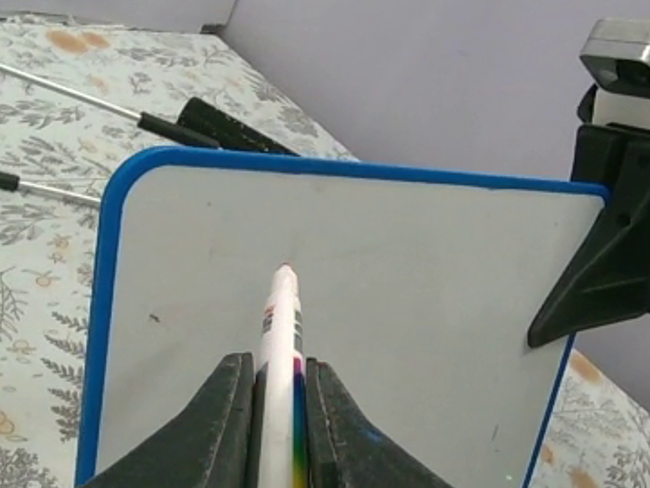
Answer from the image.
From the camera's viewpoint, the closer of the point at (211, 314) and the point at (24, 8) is the point at (211, 314).
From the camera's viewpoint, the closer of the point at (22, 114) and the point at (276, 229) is the point at (276, 229).
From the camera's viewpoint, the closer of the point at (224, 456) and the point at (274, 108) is the point at (224, 456).
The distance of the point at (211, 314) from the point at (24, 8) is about 58.3 cm.
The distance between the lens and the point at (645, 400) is 75.9 cm.
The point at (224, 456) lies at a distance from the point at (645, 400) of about 77.1 cm.
